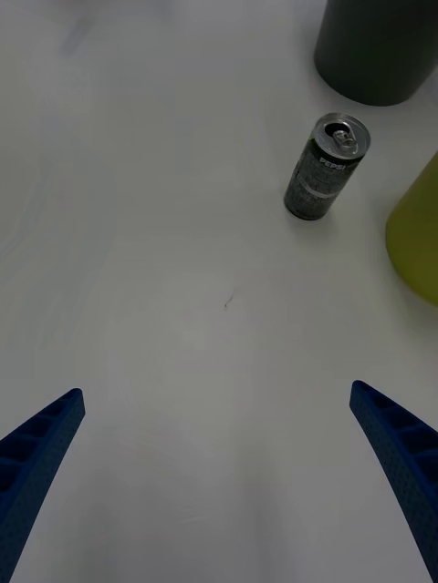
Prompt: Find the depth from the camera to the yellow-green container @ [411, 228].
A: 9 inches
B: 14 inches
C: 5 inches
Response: B

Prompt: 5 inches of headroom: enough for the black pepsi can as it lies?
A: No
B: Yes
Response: B

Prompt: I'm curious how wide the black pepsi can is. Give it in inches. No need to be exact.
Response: 2 inches.

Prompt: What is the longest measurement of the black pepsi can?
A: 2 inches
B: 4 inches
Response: B

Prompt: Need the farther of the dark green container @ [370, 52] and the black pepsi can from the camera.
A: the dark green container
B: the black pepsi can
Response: A

